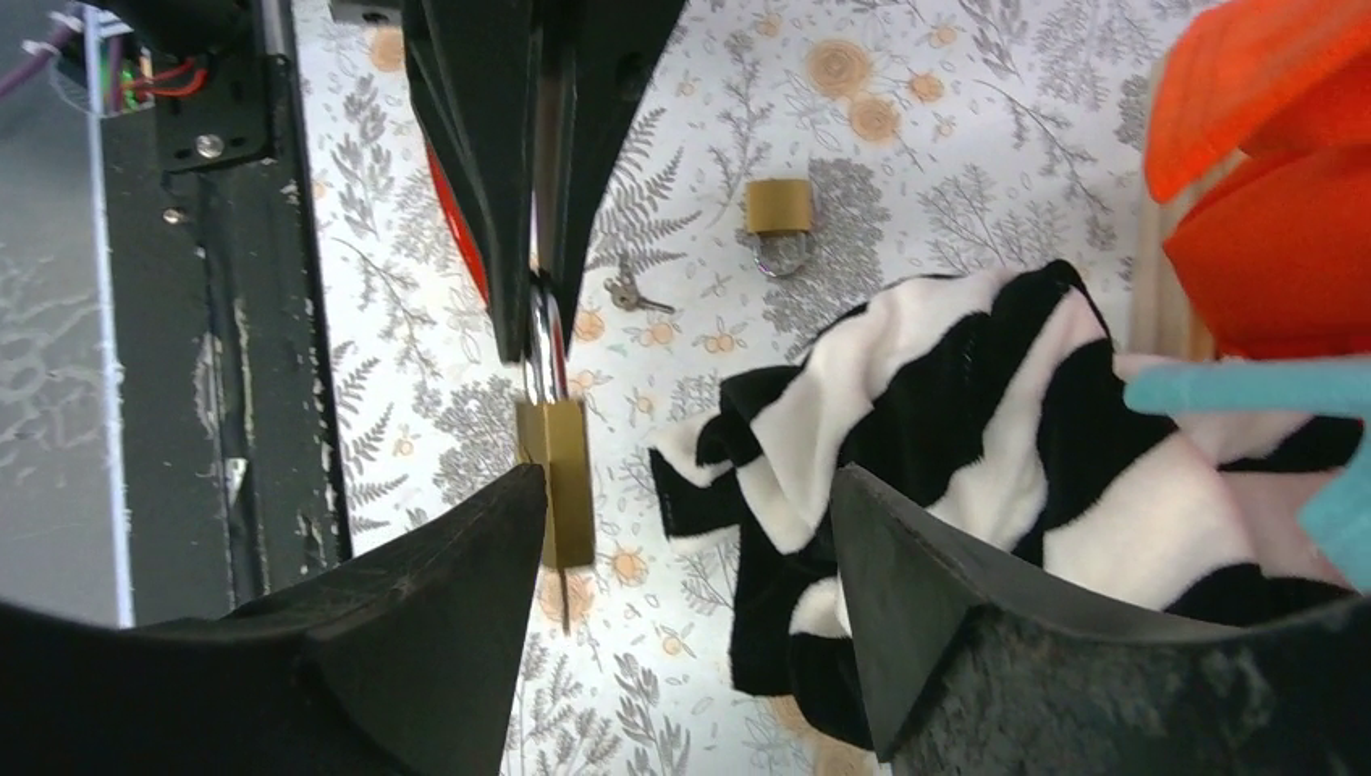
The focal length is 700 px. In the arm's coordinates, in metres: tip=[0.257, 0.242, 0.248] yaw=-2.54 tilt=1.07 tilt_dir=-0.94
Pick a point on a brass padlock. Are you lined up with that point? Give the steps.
Brass padlock: at (550, 413)
Where the gripper would land, going straight down: (711, 513)
Gap right in the picture ≈ -0.031 m
Gap up in the picture ≈ 0.017 m
Picture right, in the arm's axes = (cos(yaw), sin(yaw)) = (cos(-2.54), sin(-2.54)) = (-0.824, -0.566)
Picture up, in the arm's axes = (-sin(yaw), cos(yaw)) = (0.566, -0.824)
Move = gap right × picture right + gap up × picture up = -0.031 × (-0.824, -0.566) + 0.017 × (0.566, -0.824) = (0.035, 0.004) m
New position = tip + move = (0.257, 0.242) + (0.035, 0.004) = (0.292, 0.246) m
Length of the move = √(0.035² + 0.004²) = 0.035 m
Lined up (within 0.02 m)? 0.035 ≥ 0.02, so no
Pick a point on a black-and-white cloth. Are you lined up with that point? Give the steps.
Black-and-white cloth: at (954, 388)
Where the gripper would land, going straight down: (711, 513)
Gap right in the picture ≈ 0.106 m
Gap up in the picture ≈ 0.051 m
Picture right, in the arm's axes = (cos(yaw), sin(yaw)) = (cos(-2.54), sin(-2.54)) = (-0.824, -0.566)
Picture up, in the arm's axes = (-sin(yaw), cos(yaw)) = (0.566, -0.824)
Move = gap right × picture right + gap up × picture up = 0.106 × (-0.824, -0.566) + 0.051 × (0.566, -0.824) = (-0.058, -0.102) m
New position = tip + move = (0.257, 0.242) + (-0.058, -0.102) = (0.199, 0.140) m
Length of the move = √((-0.058)² + (-0.102)²) = 0.117 m
Lined up (within 0.02 m)? 0.117 ≥ 0.02, so no
